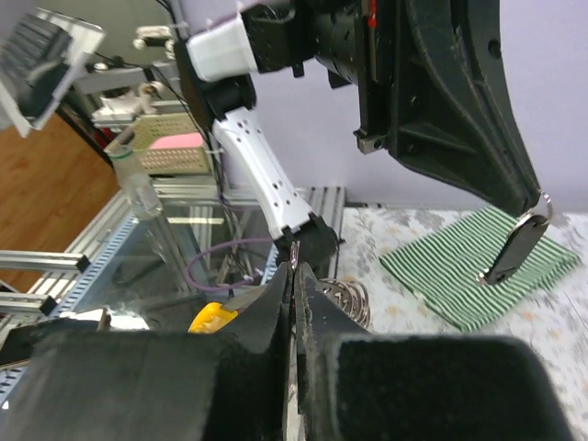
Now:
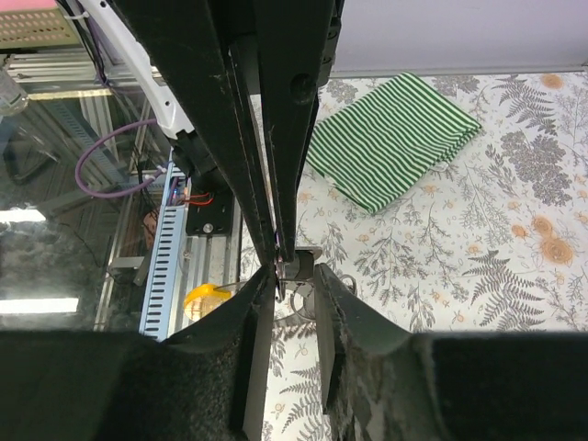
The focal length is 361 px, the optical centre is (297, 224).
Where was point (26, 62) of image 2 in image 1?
[165, 184]
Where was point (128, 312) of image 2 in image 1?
hidden
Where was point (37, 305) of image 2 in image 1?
hidden
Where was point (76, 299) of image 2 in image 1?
hidden
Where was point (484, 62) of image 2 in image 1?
[572, 202]
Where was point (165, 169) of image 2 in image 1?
[260, 273]
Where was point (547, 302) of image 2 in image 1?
out of view
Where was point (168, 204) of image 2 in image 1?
hidden
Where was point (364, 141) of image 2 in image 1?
[453, 263]
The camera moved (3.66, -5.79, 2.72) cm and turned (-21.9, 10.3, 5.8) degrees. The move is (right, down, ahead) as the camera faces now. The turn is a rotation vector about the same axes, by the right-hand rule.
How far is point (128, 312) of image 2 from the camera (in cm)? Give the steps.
In image 1: hidden, so can't triangulate
Depth ~ 50.1 cm
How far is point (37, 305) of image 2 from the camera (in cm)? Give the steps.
In image 1: hidden, so can't triangulate
Depth ~ 50.9 cm
